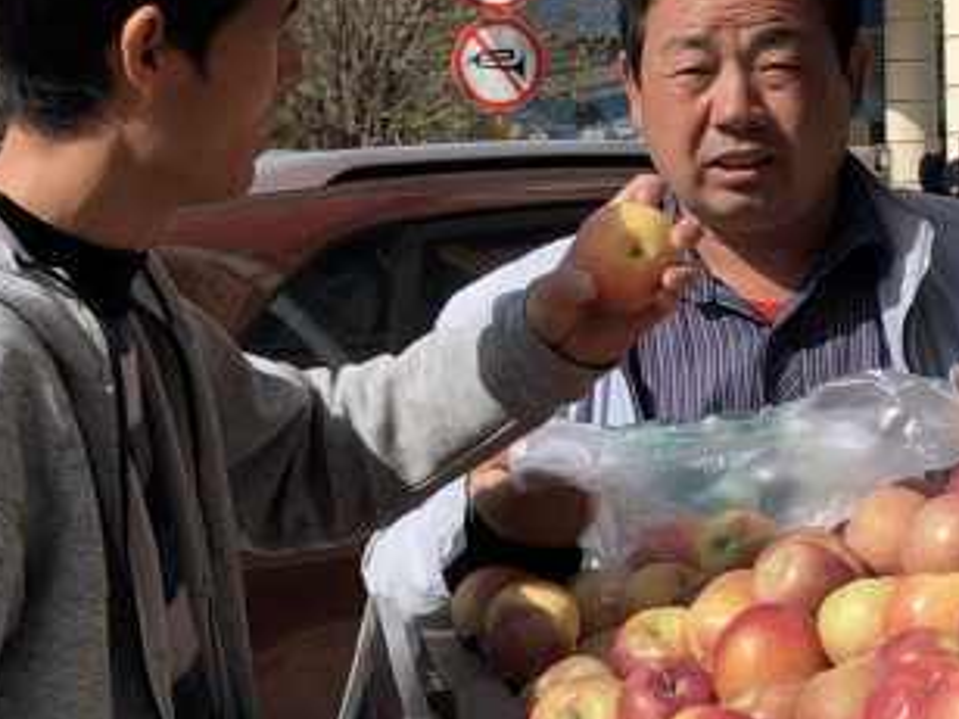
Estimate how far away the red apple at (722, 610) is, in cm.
298.6
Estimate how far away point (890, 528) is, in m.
3.174
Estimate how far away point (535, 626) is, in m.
3.000
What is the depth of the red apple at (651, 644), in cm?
298.5
